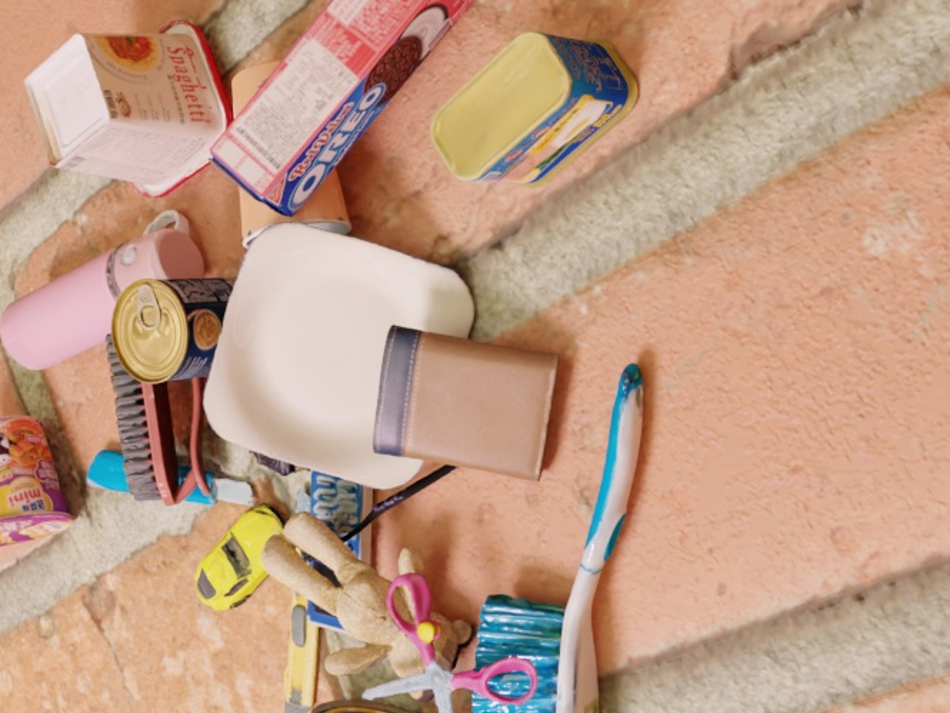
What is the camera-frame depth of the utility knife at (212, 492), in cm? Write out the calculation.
Edge pixels: (88, 467), (253, 496)
Physical size across the line of sight ≈ 13.8 cm
Size in pixels = √((253 - 88)² + (496 - 467)²) = 168 px
Focal length ≈ 1310 px
Distance = focal length × physical size / size in pixels = 1310 × 13.8 / 168 = 107.6 cm
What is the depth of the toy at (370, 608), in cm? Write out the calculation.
Edge pixels: (269, 539), (452, 666)
Physical size across the line of sight ≈ 15.5 cm
Size in pixels = √((452 - 269)² + (666 - 539)²) = 223 px
Distance = focal length × physical size / size in pixels = 1310 × 15.5 / 223 = 91.1 cm
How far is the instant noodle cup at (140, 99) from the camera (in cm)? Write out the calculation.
Edge pixels: (31, 105), (228, 105)
Physical size across the line of sight ≈ 15.0 cm
Size in pixels = 228 - 31 = 197 px
Distance = focal length × physical size / size in pixels = 1310 × 15.0 / 197 = 99.7 cm
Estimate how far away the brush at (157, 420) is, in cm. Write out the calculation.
Edge pixels: (110, 337), (133, 496)
Physical size across the line of sight ≈ 12.8 cm
Size in pixels = √((133 - 110)² + (496 - 337)²) = 161 px
Distance = focal length × physical size / size in pixels = 1310 × 12.8 / 161 = 104.1 cm
